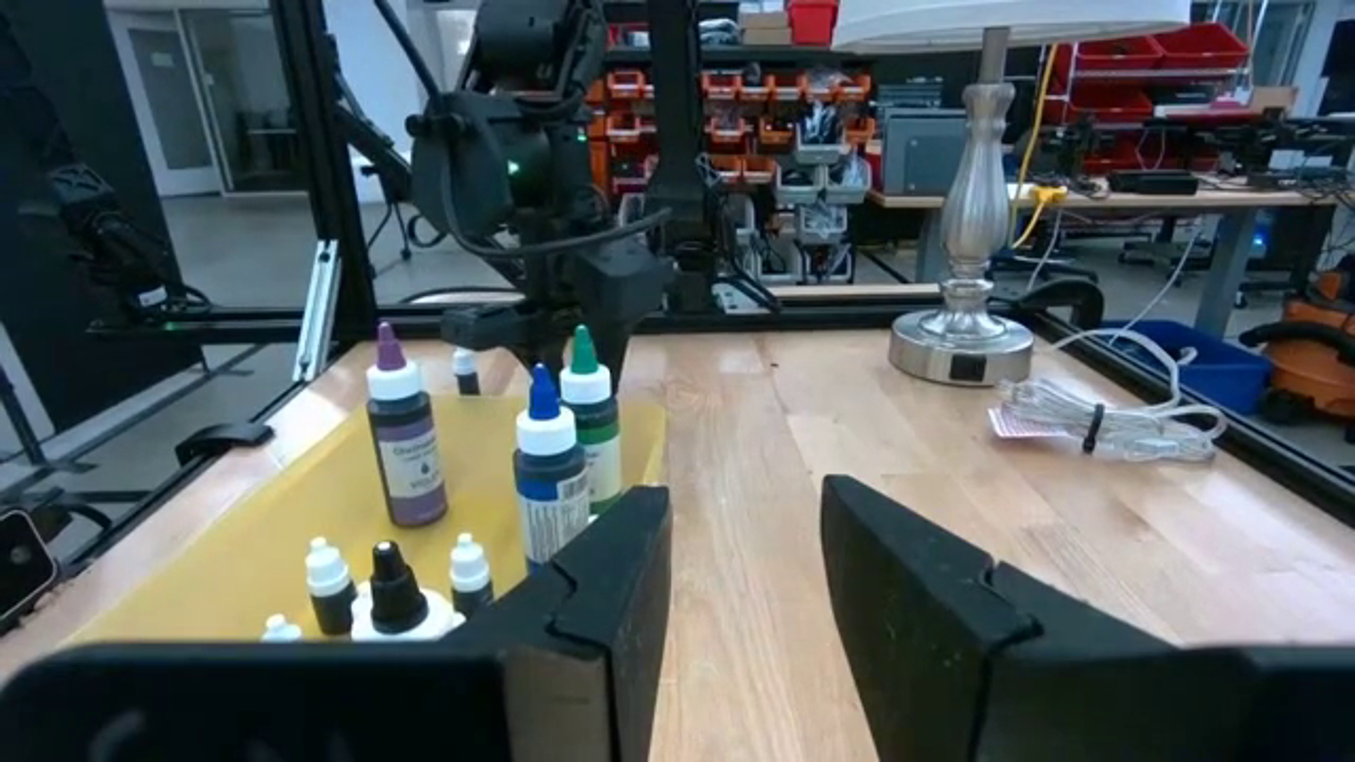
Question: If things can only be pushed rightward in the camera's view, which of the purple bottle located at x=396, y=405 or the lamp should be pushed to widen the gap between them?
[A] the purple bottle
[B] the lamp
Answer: [B]

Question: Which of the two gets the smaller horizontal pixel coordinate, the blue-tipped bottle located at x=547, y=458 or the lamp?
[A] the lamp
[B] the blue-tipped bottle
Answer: [B]

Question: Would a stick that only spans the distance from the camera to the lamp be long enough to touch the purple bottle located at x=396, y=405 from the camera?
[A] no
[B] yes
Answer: [B]

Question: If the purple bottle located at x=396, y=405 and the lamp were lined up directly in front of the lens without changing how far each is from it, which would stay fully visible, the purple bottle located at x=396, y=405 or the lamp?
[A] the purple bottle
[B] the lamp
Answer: [A]

